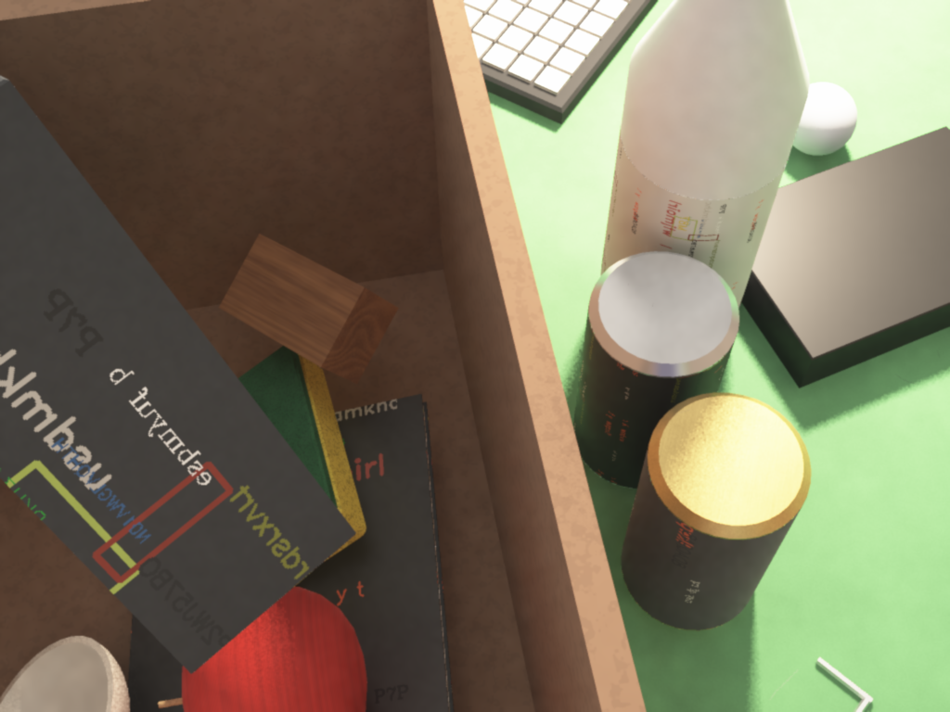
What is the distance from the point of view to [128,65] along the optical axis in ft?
1.626

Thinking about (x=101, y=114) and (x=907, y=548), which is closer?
(x=101, y=114)

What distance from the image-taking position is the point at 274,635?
1.437ft

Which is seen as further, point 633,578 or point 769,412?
point 633,578

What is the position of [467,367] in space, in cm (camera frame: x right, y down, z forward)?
(-0.4, 0.6, 60.5)

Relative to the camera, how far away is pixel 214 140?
54.3cm

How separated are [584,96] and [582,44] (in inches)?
1.30

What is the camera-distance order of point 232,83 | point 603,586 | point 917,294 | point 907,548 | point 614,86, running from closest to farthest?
point 603,586 → point 232,83 → point 907,548 → point 917,294 → point 614,86

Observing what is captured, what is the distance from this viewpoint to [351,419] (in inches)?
22.36

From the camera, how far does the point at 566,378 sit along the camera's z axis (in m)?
0.629

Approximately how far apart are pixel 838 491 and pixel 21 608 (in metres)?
0.410

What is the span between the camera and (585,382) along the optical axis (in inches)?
21.41

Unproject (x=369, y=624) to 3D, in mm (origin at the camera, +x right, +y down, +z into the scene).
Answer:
(-46, 119, 512)

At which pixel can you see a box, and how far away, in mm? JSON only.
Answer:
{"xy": [856, 260], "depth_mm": 630}

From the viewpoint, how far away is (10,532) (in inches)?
22.96

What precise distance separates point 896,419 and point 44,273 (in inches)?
18.36

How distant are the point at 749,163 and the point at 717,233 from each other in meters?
0.046

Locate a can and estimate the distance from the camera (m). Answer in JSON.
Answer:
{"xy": [712, 508], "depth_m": 0.457}

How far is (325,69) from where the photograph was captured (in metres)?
0.518
